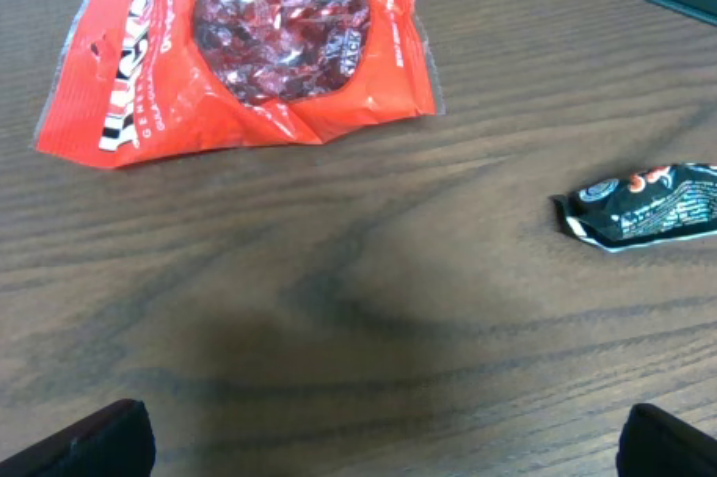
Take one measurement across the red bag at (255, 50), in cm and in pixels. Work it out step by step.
Physical size ~ 15.5 cm
Opposite edges: (58, 74), (418, 32)
Size in the image = sqrt((418 - 58)**2 + (74 - 32)**2) = 362 px
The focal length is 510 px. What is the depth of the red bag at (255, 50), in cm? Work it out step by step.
Depth = focal length * physical size / size in the image = 510 * 15.5 / 362 = 21.8 cm
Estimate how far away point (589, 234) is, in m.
0.197
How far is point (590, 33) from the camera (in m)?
0.253
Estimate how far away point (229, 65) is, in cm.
20.1
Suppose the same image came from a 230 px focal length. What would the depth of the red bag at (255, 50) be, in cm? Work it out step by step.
Depth = focal length * physical size / size in the image = 230 * 15.5 / 362 = 9.8 cm
